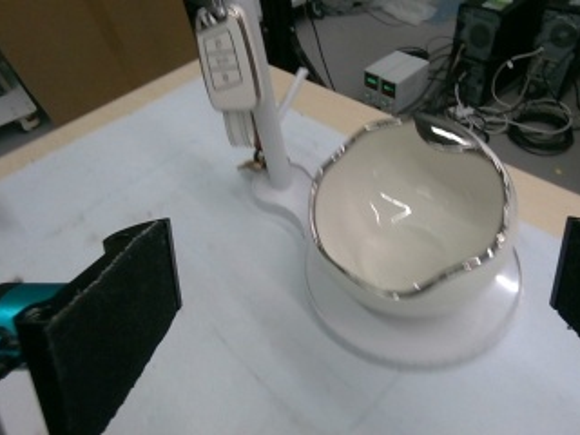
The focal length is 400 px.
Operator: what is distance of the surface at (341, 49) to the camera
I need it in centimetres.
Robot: 198.7 centimetres.
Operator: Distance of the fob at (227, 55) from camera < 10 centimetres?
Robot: No.
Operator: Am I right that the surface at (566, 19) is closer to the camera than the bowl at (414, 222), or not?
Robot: No.
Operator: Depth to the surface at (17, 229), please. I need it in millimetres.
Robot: 413 millimetres.
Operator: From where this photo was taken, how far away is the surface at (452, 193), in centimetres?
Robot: 26.6 centimetres.
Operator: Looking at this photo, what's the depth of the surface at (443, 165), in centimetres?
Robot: 25.9 centimetres.
